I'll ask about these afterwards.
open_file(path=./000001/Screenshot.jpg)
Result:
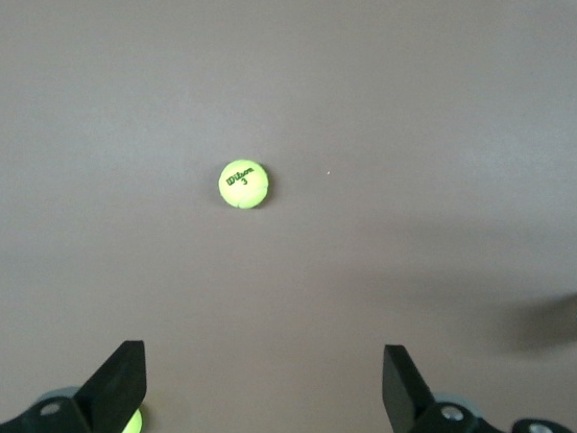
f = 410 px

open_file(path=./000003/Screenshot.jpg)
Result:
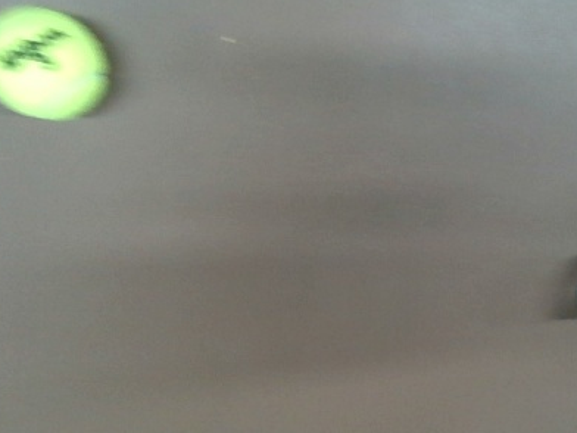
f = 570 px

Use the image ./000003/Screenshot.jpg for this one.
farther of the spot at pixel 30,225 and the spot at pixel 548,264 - the spot at pixel 548,264
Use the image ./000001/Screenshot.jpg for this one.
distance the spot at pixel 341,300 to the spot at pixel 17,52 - 62.2 centimetres
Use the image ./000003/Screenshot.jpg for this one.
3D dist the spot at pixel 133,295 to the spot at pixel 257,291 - 10.3 centimetres
